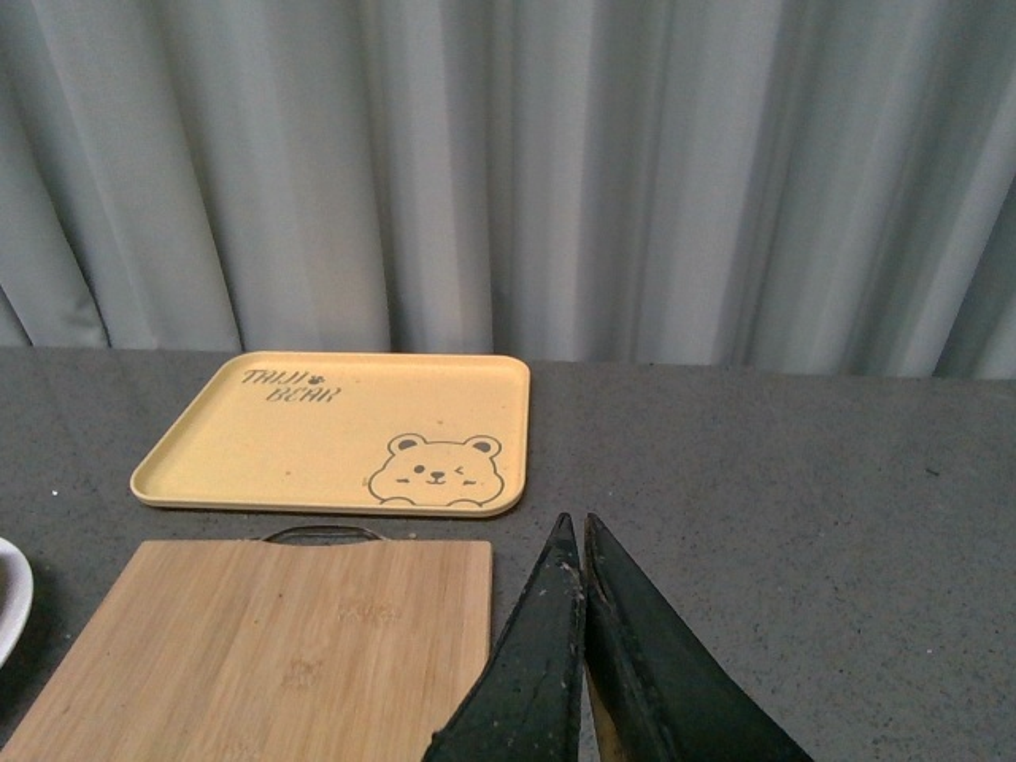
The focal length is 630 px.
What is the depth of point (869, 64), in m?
0.524
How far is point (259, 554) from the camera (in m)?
0.421
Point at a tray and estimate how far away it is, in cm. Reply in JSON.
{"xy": [323, 432], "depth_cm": 56.7}
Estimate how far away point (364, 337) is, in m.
0.675
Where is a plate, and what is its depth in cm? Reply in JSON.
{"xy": [16, 572], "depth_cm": 38.3}
